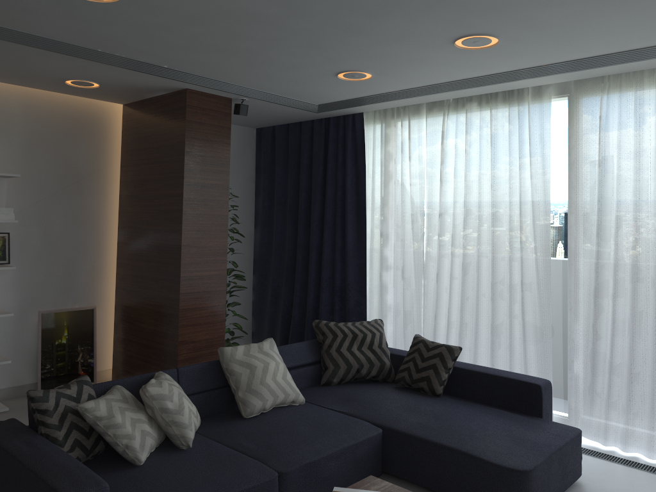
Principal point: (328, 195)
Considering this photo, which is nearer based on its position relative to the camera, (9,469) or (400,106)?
(9,469)

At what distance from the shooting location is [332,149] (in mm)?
5637

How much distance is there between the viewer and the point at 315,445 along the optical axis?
118 inches

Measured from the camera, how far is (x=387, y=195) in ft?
17.2

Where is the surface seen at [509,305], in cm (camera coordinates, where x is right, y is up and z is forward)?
(141, -85, 440)

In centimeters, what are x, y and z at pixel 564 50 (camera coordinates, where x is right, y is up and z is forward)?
(142, 87, 340)

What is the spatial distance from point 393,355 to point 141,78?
285 cm

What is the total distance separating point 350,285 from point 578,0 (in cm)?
341

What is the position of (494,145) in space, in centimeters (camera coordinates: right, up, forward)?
(133, 40, 452)

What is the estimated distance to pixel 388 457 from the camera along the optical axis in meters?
3.31

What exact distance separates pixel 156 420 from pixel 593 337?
289 centimetres

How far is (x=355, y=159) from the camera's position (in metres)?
5.49

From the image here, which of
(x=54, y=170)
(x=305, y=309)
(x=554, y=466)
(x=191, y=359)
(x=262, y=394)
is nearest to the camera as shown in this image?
(x=554, y=466)

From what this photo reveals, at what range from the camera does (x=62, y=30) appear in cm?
322

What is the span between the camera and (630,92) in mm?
3893

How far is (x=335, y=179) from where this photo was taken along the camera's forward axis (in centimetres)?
563

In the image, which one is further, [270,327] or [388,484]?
[270,327]

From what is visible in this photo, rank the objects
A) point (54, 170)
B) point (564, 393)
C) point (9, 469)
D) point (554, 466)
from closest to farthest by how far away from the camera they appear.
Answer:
point (9, 469), point (554, 466), point (564, 393), point (54, 170)

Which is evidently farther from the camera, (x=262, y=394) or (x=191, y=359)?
(x=191, y=359)

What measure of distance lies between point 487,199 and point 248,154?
9.32 ft

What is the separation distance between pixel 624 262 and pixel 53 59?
162 inches

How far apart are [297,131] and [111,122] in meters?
1.85

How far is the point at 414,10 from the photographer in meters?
2.81
